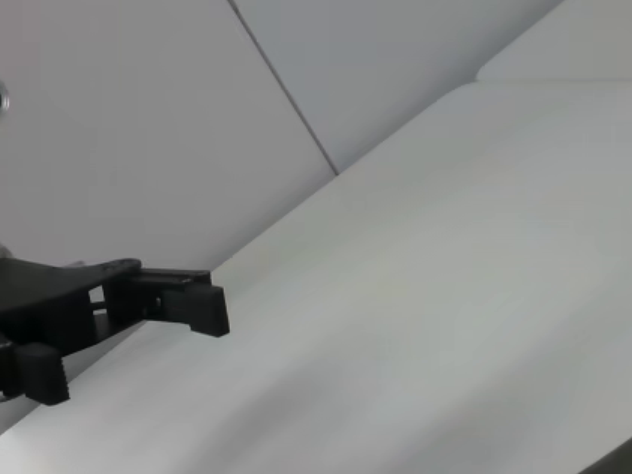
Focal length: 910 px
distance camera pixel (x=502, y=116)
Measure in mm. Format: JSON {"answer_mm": 776}
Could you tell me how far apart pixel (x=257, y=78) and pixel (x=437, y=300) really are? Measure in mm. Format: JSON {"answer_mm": 383}
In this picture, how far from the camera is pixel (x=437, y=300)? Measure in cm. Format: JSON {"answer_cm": 57.3}
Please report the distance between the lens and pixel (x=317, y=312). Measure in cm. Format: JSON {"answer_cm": 65.7}
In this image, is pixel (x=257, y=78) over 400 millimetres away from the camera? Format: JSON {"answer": true}
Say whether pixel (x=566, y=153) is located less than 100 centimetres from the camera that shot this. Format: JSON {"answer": true}
